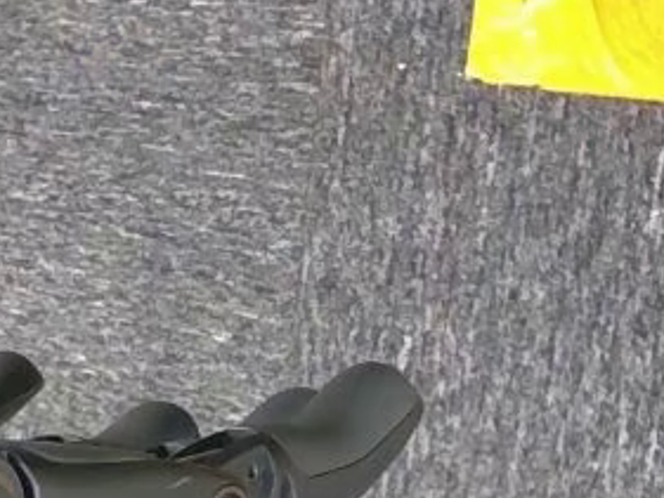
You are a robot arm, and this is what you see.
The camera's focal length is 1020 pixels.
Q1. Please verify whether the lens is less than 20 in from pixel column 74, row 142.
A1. no

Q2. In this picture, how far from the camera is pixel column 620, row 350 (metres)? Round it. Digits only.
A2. 0.59

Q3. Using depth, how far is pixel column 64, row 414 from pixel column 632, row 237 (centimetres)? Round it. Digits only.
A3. 46

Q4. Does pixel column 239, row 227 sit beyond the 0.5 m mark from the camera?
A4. yes

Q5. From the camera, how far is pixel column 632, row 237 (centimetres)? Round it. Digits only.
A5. 58

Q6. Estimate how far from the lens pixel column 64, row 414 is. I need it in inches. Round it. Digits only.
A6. 32

